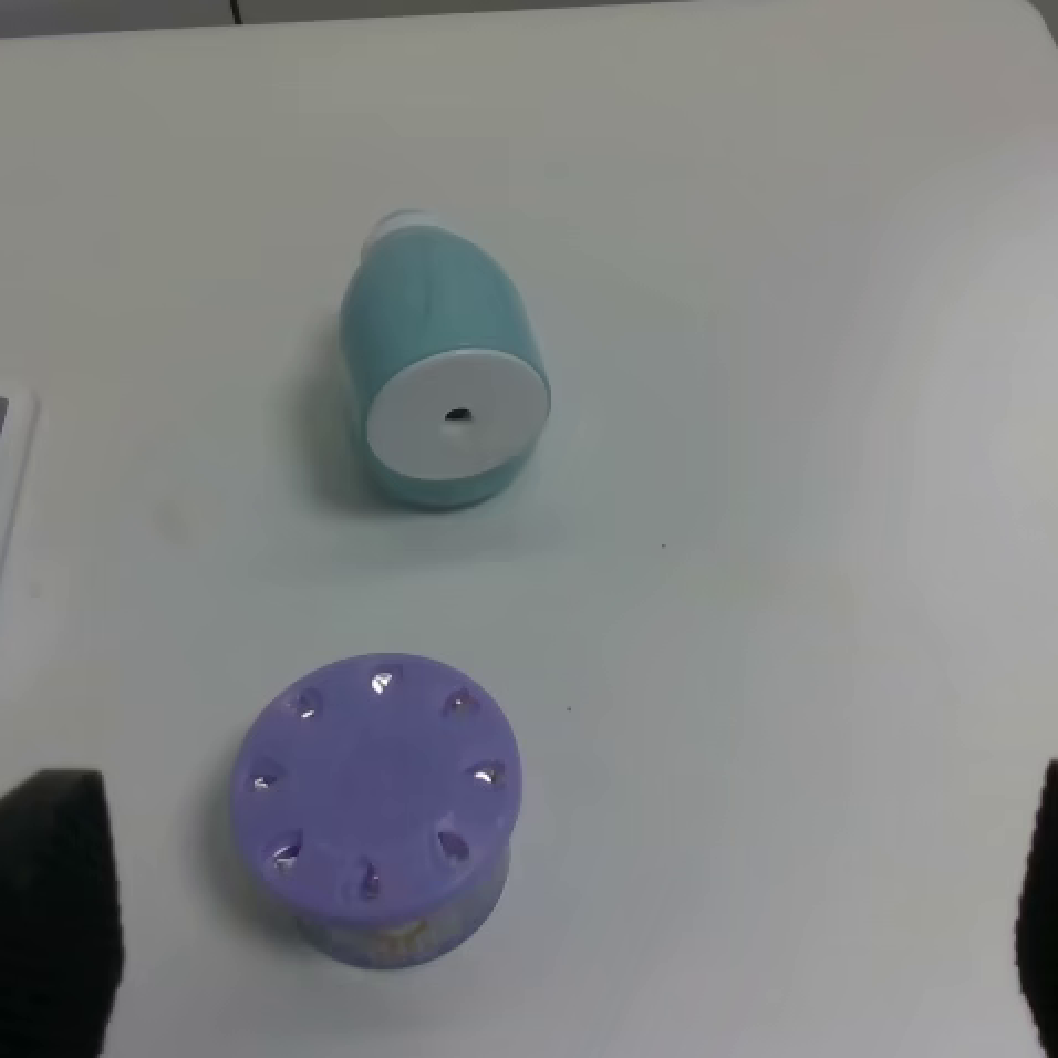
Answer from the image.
What's the actual width across the purple lid?
(a) 13.0 cm
(b) 7.4 cm
(b)
What's the depth of the purple lid in this frame?
(a) 34.4 cm
(b) 18.3 cm
(a)
